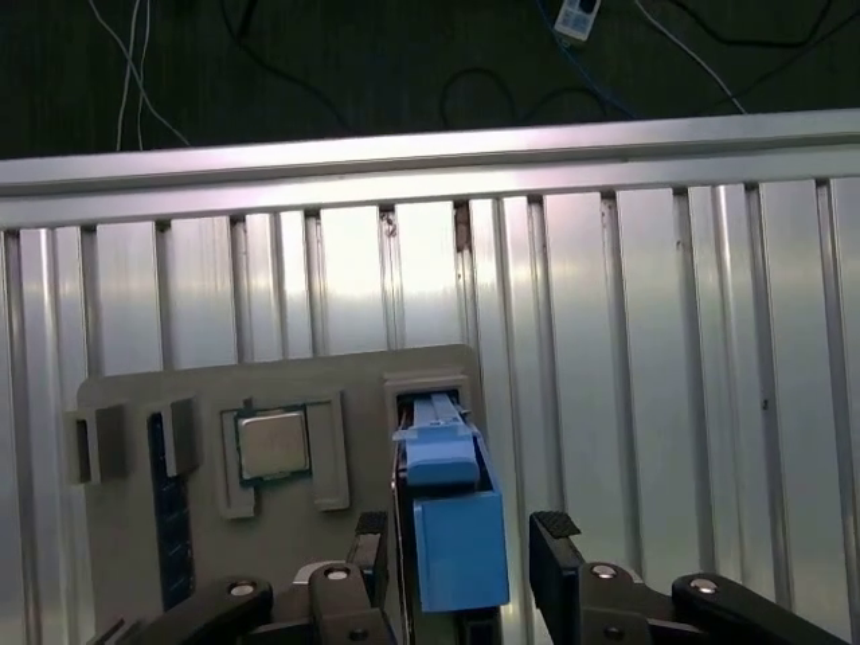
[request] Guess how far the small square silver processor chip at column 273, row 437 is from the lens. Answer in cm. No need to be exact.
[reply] 26
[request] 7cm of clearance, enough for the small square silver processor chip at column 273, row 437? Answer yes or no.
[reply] yes
